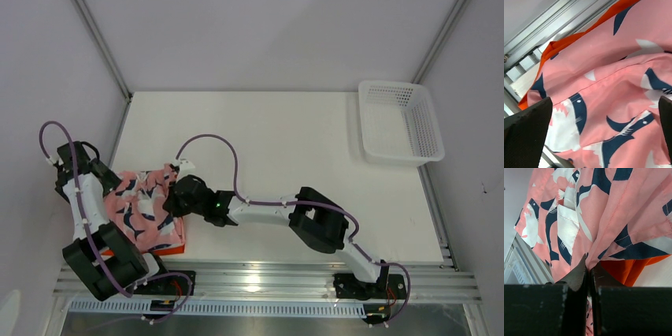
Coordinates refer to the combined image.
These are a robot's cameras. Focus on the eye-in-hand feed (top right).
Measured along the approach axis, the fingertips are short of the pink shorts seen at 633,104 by 0.8 in.
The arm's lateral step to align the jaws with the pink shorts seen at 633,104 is 1.3 in to the right.
